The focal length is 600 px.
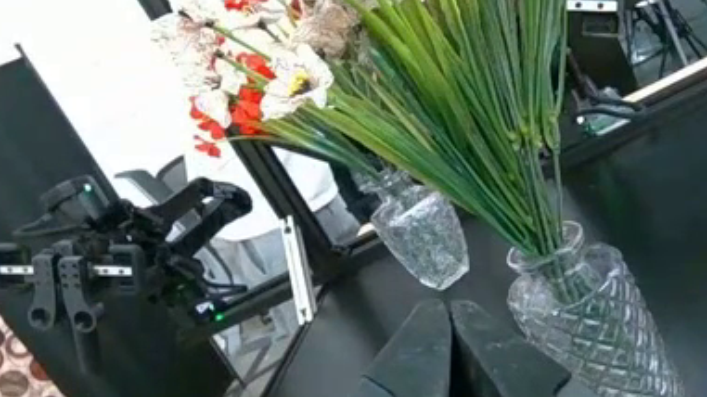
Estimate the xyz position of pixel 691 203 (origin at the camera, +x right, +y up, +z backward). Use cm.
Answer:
(28.0, -0.4, -47.7)

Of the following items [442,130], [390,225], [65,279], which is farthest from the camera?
[65,279]

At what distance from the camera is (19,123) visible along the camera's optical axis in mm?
2493

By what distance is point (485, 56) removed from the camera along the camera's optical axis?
8.53 inches

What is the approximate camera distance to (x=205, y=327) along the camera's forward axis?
36.38 inches

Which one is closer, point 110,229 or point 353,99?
point 353,99

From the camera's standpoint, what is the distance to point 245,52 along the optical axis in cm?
22.6

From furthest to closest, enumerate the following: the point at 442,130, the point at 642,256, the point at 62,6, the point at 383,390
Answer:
1. the point at 62,6
2. the point at 642,256
3. the point at 442,130
4. the point at 383,390

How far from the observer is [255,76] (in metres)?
0.229

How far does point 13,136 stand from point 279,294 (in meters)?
2.033

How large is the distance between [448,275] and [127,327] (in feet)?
7.627

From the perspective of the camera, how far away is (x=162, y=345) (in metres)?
2.720

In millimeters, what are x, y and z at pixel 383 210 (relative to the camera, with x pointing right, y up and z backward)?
(32, -13, -620)

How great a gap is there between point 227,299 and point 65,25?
2.385 m

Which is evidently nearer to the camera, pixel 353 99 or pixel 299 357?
pixel 353 99

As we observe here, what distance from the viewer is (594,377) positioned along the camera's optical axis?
24.9cm

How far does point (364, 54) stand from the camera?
0.221m

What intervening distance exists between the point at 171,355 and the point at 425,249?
2.407m

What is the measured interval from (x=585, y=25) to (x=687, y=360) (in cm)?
37.0

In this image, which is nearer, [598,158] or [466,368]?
[466,368]

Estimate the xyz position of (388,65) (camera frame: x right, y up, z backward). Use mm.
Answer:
(13, 48, -222)

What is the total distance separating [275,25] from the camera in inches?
8.51

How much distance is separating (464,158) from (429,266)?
39.5 centimetres
